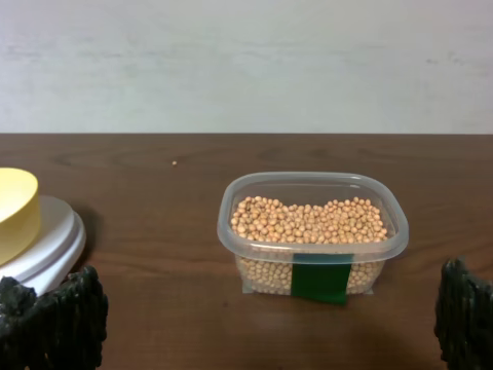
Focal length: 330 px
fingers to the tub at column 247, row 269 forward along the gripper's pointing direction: 15 cm
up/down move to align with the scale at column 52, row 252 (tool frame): Down 11 cm
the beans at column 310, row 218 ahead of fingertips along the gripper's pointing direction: 19 cm
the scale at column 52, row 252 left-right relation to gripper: Left
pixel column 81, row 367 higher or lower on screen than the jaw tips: Lower
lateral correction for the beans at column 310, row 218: Right
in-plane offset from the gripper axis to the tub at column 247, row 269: Left 2 cm and down 11 cm
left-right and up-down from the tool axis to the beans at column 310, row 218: Right 4 cm and down 8 cm
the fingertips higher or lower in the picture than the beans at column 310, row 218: Lower
